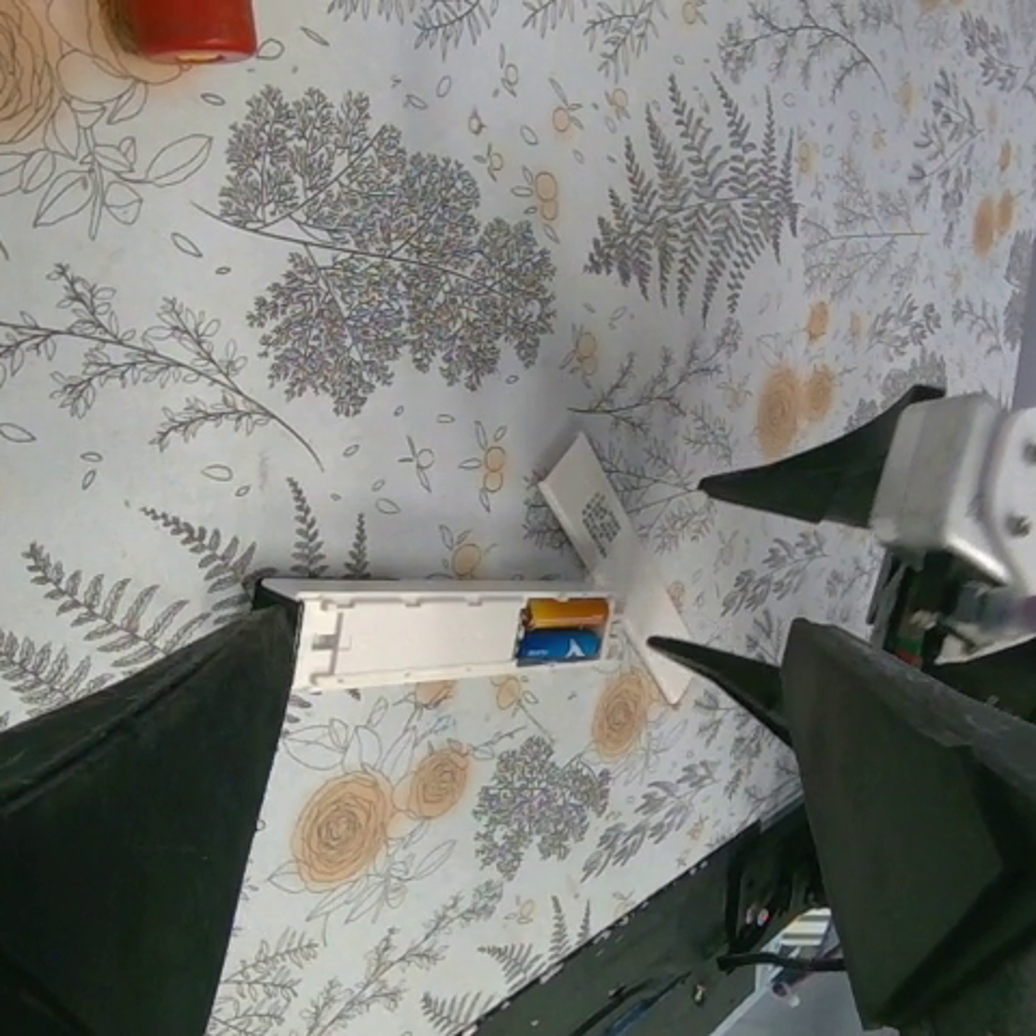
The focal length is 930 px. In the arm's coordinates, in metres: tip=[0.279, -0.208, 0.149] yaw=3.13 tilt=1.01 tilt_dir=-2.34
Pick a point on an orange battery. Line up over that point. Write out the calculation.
Orange battery: pixel (581, 614)
Where the gripper would land: (147, 521)
Offset right in the image ≈ 0.148 m
Offset up in the image ≈ -0.053 m
Image right, in the arm's axes = (cos(yaw), sin(yaw)) = (cos(3.13), sin(3.13)) = (-1.000, 0.012)
Image up, in the arm's axes = (-sin(yaw), cos(yaw)) = (-0.012, -1.000)
Move = offset right × image right + offset up × image up = 0.148 × (-1.000, 0.012) + (-0.053) × (-0.012, -1.000) = (-0.147, 0.055) m
Target = tip + move = (0.279, -0.208) + (-0.147, 0.055) = (0.132, -0.153) m
Distance to move = √((-0.147)² + 0.055²) = 0.157 m
Already lined up (within 0.02 m)? 0.157 ≥ 0.02, so no
